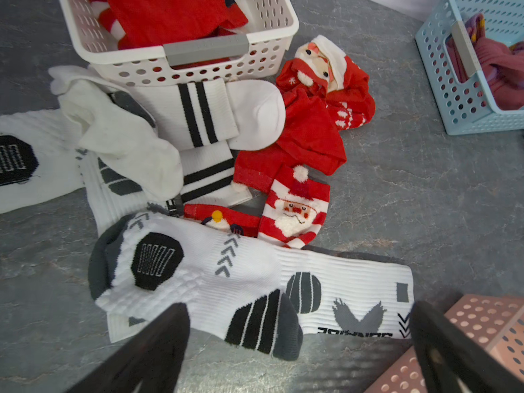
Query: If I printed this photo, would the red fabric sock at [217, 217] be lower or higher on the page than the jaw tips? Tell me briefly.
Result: The red fabric sock at [217, 217] is higher in the photo.
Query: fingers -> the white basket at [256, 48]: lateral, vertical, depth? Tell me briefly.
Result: About 1.7 in left, 4.0 in up and 9.2 in forward.
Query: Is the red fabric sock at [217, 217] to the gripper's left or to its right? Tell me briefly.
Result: My answer: left.
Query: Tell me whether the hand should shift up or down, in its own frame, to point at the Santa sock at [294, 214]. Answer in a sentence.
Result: In the end effector's frame, pointing straight at the Santa sock at [294, 214] requires the gripper to move down.
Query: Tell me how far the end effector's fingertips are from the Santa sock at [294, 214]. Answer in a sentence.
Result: It's 7.0 in.
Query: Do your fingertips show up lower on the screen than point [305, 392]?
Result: No.
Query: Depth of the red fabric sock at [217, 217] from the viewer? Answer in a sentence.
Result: I'd say 9.6 in.
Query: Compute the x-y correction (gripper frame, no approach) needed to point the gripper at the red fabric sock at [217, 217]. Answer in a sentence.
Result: The alignment correction needed for the red fabric sock at [217, 217] in gripper coordinates is 3.2 in left and 1.9 in down.
